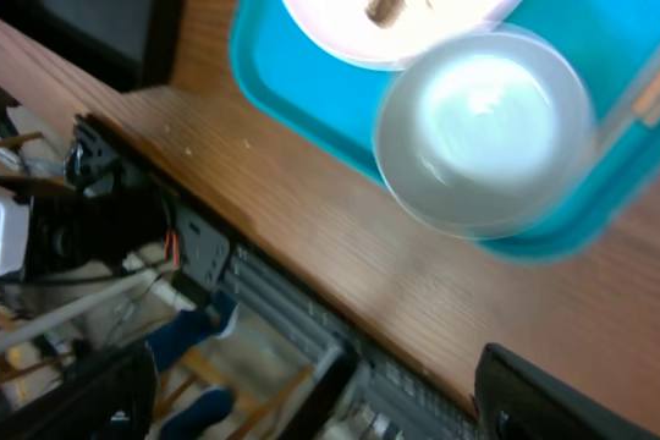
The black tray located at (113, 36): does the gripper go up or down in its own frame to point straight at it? Up
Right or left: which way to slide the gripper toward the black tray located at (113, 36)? Left
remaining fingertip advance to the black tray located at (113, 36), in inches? 14.8 in
